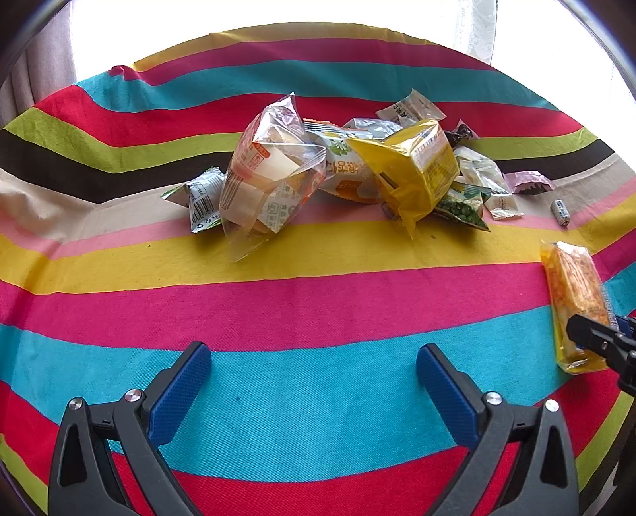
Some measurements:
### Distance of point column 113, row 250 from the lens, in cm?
Approximately 15.7 centimetres.

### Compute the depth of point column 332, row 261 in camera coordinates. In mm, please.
Approximately 148 millimetres.

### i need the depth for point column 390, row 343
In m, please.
Approximately 0.116 metres.

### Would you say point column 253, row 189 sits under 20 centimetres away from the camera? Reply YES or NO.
YES.

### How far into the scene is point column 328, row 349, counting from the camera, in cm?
Approximately 11.5 centimetres.

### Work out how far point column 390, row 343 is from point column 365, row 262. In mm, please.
Approximately 53 millimetres.

